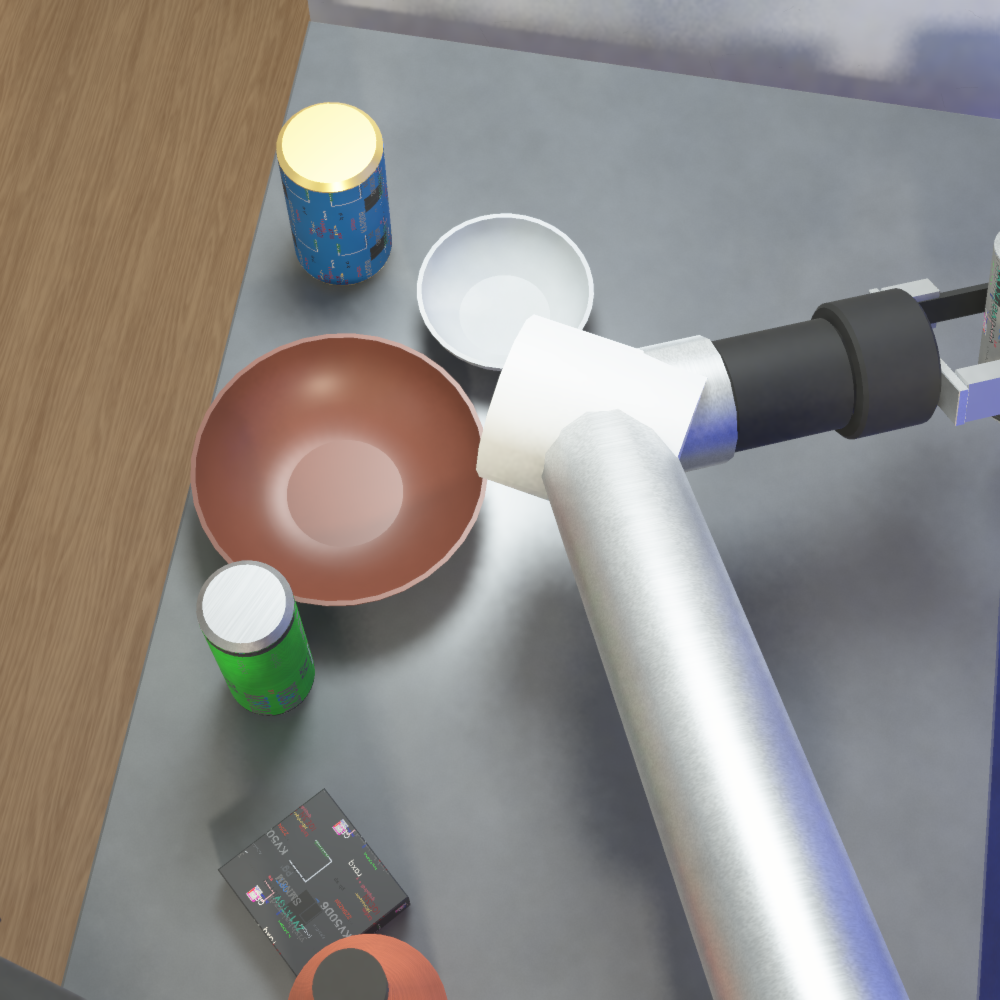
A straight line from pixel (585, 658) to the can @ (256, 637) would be 0.23 meters long.
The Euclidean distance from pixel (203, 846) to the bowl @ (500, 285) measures 0.42 meters.
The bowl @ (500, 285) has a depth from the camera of 1.16 meters.
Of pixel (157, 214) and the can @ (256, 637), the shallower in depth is the can @ (256, 637).
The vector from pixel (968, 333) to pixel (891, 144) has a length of 0.15 meters.
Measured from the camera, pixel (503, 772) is 1.03 meters away.
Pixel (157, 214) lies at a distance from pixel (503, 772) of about 1.31 meters.
